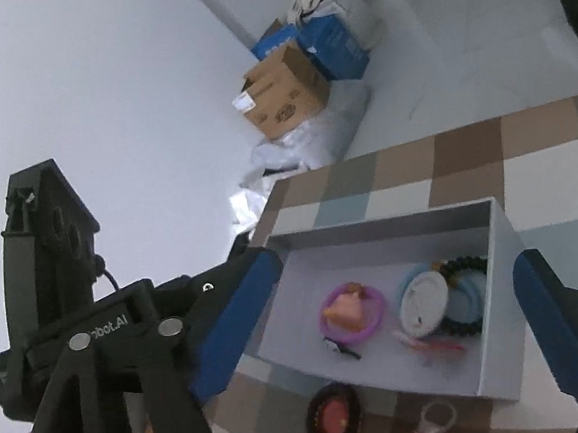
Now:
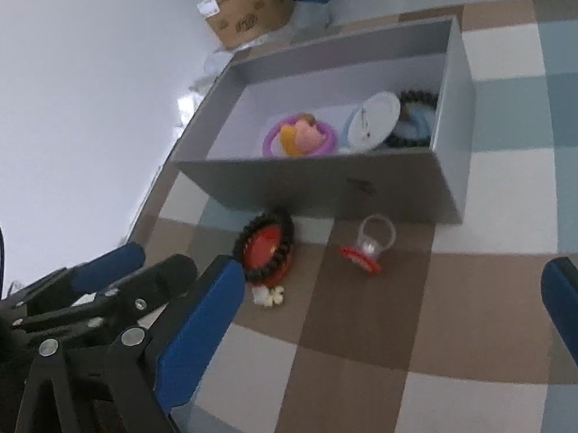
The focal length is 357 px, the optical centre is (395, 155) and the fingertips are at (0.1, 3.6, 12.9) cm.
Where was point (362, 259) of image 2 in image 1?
out of view
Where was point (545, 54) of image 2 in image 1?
out of view
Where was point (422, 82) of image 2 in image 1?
[469, 249]
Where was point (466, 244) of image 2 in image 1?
[523, 420]
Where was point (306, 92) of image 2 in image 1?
[352, 256]
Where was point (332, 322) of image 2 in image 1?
out of view
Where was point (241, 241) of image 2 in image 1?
[313, 407]
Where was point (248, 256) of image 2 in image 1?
[321, 425]
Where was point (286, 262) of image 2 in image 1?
out of view
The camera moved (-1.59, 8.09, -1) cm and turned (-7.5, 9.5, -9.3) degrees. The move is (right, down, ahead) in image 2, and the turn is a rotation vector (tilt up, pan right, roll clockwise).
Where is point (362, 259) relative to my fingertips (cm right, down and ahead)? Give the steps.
In image 1: out of view, so can't triangulate
Depth ≈ 16.9 cm
Right of the camera ≈ -1.6 cm
Down from the camera ≈ 5.1 cm
From the fingertips = (right, down, depth) - fingertips = (-1.6, 5.1, 16.9) - (0.1, 3.6, 12.9) = (-1.7, 1.5, 4.0) cm
Between the fingers? no
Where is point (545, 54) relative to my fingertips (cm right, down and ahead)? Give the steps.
In image 1: out of view, so can't triangulate
Depth ≈ 23.3 cm
Right of the camera ≈ 10.8 cm
Down from the camera ≈ -7.3 cm
From the fingertips = (right, down, depth) - fingertips = (10.8, -7.3, 23.3) - (0.1, 3.6, 12.9) = (10.7, -10.9, 10.4) cm
Between the fingers? no
